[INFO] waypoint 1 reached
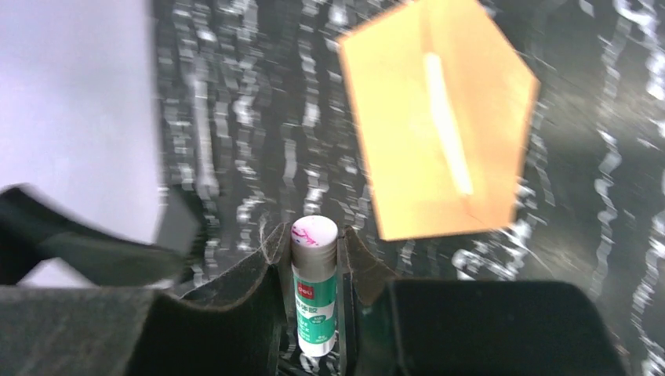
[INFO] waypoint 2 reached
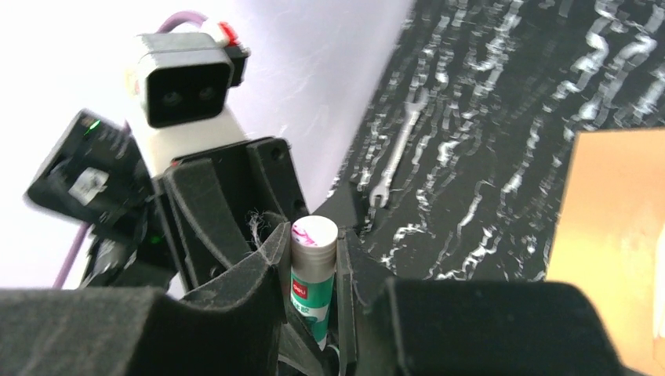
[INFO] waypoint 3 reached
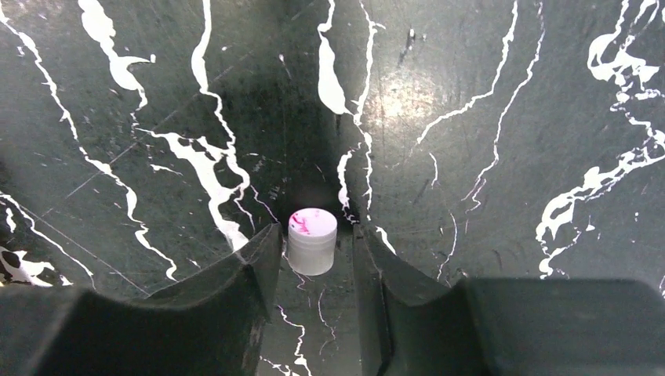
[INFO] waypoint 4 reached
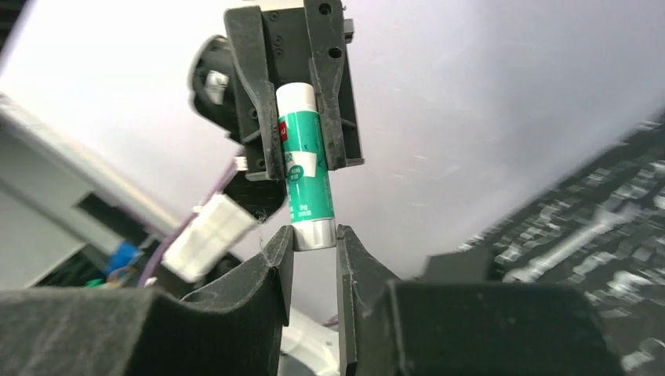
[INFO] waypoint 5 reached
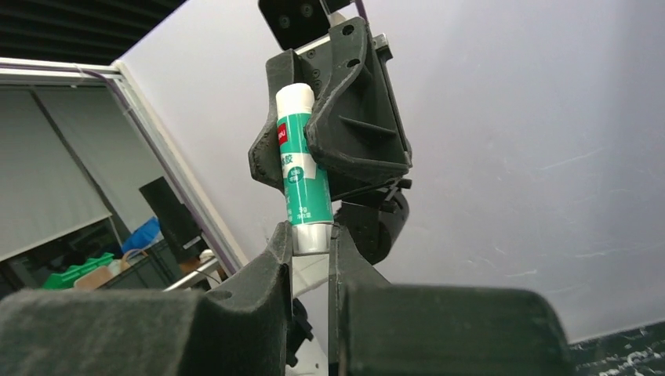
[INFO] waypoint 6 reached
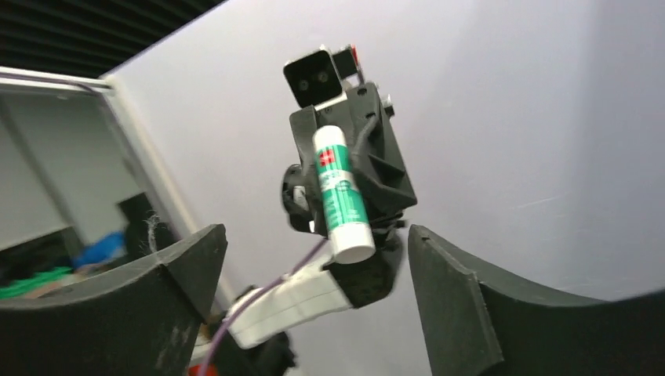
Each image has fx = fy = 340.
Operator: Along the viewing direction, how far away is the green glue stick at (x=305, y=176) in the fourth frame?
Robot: 14.4 centimeters
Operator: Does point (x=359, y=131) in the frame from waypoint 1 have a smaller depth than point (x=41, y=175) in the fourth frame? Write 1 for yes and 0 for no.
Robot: 1
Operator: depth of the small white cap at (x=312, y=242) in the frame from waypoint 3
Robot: 14.2 centimeters
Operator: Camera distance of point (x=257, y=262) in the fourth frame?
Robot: 9.8 centimeters
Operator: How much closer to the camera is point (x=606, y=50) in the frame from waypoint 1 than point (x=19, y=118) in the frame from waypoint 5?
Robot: 257.1 centimeters
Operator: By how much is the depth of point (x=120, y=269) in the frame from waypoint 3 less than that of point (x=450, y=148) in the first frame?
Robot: 15.0 centimeters
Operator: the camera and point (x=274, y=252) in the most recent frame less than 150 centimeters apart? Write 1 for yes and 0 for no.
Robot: 1
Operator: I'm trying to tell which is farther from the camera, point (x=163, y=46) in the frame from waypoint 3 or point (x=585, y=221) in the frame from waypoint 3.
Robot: point (x=585, y=221) in the frame from waypoint 3
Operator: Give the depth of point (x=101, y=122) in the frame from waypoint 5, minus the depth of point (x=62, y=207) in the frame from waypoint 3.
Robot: 305.2 centimeters
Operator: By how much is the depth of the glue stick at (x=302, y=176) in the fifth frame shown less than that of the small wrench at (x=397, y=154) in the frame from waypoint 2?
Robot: 47.8 centimeters
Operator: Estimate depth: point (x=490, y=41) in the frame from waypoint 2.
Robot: 51.0 centimeters
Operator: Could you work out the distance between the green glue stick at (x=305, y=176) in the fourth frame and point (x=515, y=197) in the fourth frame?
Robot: 70.8 centimeters
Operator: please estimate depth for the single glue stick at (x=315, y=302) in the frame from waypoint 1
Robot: 14.9 centimeters
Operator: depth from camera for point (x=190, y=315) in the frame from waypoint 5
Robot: 3.1 centimeters
